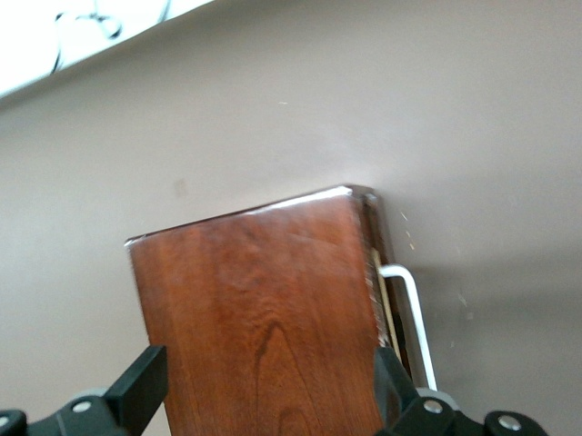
How far does the camera sit from the point at [107, 214] in mm? Format: JSON
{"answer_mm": 659}
Is distance camera to the point at [546, 381] smaller than 300mm? Format: JSON
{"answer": false}
Who's farther from the camera here, the point at [69, 237] or the point at [420, 160]? Format: JSON
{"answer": "point at [69, 237]"}
Depth-wise, the point at [468, 182] or the point at [170, 420]: which comes first? Format: JSON
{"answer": "point at [170, 420]"}
